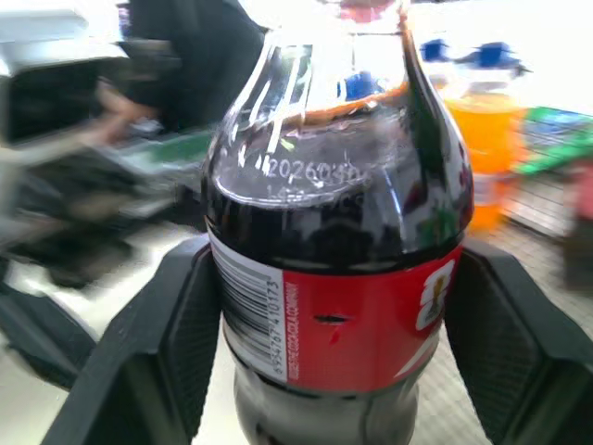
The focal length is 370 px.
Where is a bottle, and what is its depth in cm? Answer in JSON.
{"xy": [321, 333], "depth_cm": 6.7}
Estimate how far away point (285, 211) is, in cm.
6.1
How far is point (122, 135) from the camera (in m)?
0.19
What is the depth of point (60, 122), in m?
0.14
